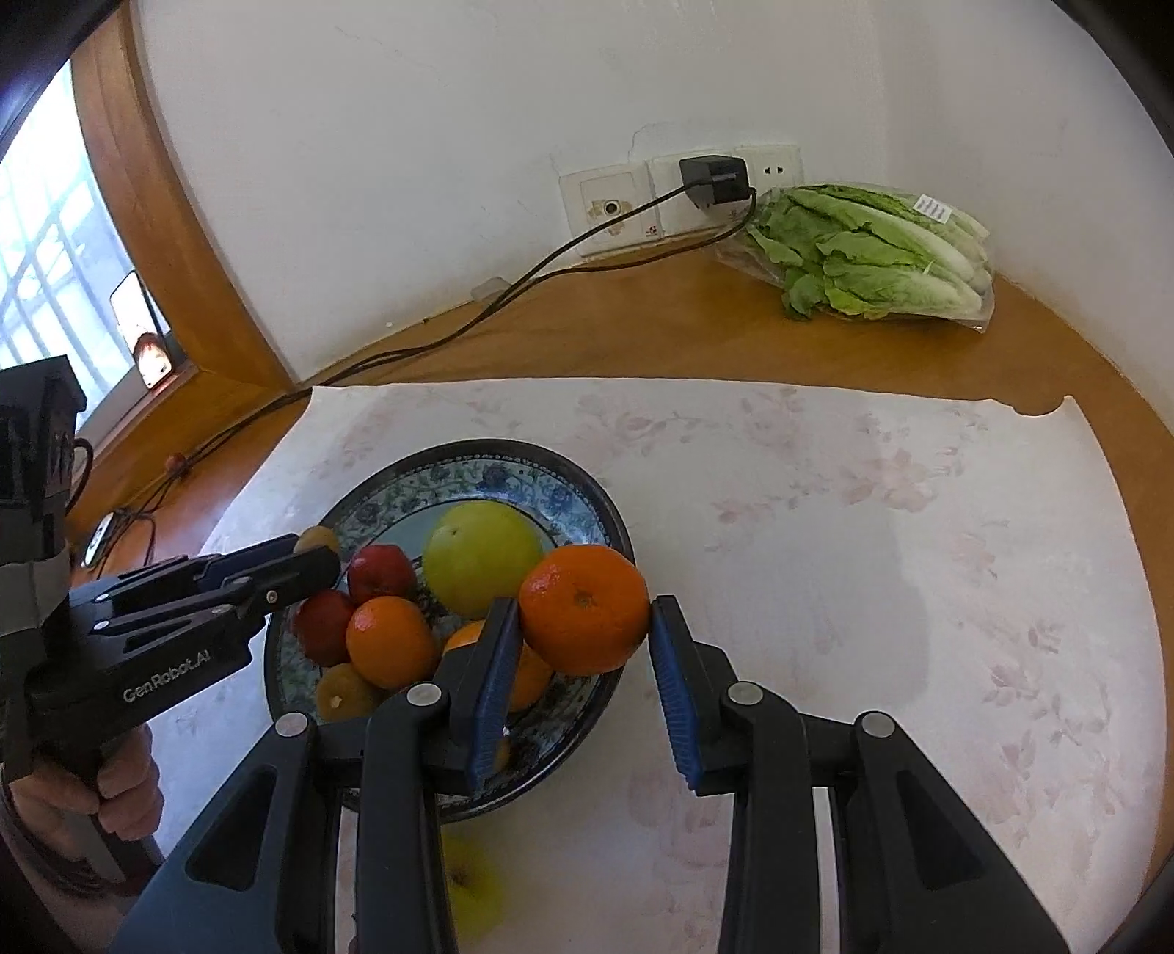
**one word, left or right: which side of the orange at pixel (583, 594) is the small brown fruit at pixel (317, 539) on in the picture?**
Left

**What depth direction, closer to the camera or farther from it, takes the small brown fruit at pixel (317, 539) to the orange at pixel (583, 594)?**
Closer

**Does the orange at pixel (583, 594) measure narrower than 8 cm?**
Yes

